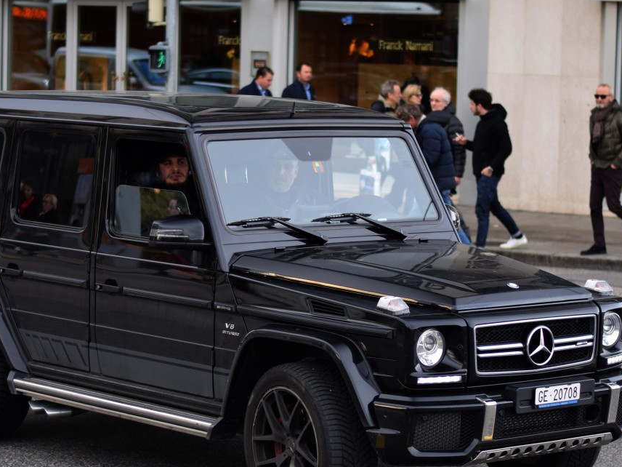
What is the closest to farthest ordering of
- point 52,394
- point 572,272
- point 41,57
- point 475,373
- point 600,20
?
point 475,373 → point 52,394 → point 572,272 → point 600,20 → point 41,57

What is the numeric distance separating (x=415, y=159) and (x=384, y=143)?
0.19 meters

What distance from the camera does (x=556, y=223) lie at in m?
20.2

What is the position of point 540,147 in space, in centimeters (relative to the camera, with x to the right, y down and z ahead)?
(334, -125, 2147)

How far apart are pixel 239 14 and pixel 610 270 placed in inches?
384

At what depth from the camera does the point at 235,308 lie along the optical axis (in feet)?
21.4

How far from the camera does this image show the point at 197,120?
6.89 meters

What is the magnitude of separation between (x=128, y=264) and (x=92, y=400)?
0.70 m

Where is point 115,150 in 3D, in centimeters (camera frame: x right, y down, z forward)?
(-95, -40, 718)

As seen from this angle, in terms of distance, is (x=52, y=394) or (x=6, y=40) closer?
(x=52, y=394)

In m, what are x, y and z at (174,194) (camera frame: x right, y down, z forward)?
(-0.65, -0.18, 6.96)

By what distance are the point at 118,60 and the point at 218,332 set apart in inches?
757

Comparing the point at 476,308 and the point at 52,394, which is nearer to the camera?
the point at 476,308

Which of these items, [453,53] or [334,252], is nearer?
[334,252]

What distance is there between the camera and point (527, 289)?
20.6ft

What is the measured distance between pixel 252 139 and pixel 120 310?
104 centimetres

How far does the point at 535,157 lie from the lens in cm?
2151

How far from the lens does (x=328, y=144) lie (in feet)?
23.9

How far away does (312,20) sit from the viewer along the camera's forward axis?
2346 centimetres

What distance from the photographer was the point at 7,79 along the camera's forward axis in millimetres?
26299

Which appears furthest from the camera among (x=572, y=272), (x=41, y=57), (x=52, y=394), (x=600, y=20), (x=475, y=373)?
(x=41, y=57)

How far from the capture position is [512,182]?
21.7 metres

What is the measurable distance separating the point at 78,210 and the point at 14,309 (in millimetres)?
676
